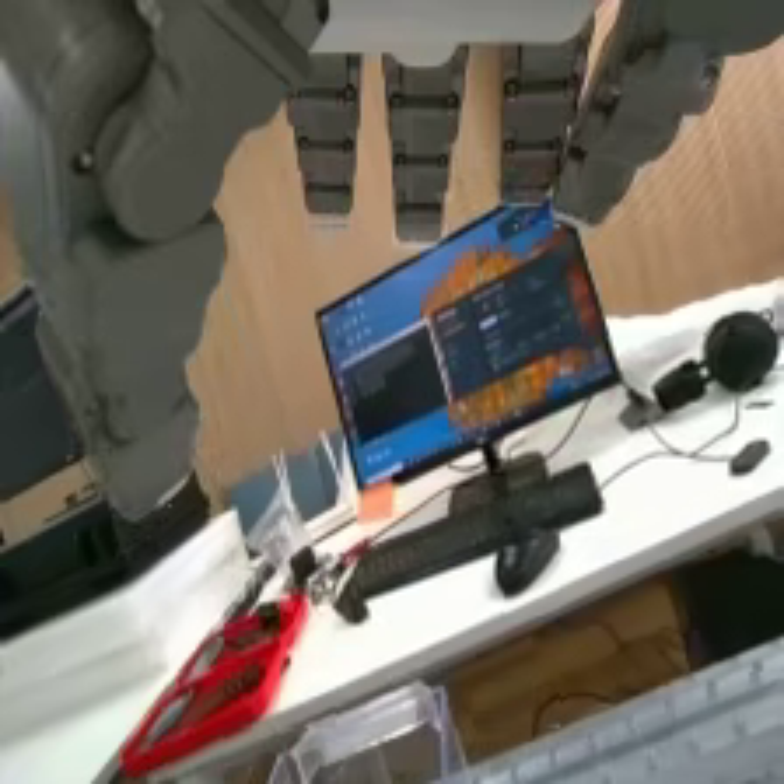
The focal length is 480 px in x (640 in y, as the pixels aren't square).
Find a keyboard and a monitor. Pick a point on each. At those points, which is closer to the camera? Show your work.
Keyboard: at (572, 495), depth ~ 74.5 cm
Monitor: at (495, 330), depth ~ 95.2 cm
Comparison: 74.5 < 95.2
Answer: keyboard
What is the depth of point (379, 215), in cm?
268.4
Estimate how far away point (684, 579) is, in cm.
97.0
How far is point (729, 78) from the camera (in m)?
2.33
